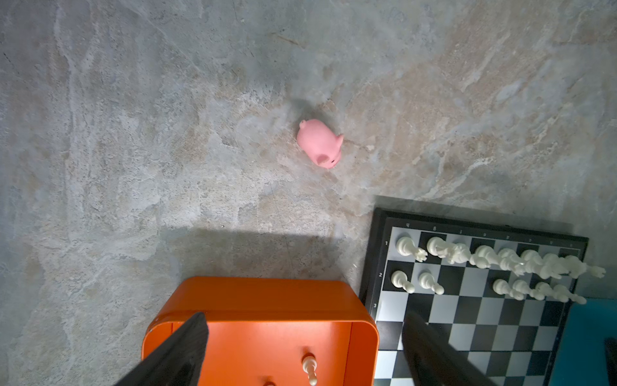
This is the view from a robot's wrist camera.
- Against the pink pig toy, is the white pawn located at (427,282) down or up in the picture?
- Down.
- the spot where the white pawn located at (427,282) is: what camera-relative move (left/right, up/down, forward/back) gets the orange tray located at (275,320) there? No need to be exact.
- Right: 15 cm, up: 1 cm, forward: 6 cm.
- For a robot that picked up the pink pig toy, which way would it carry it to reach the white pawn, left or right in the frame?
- Right.
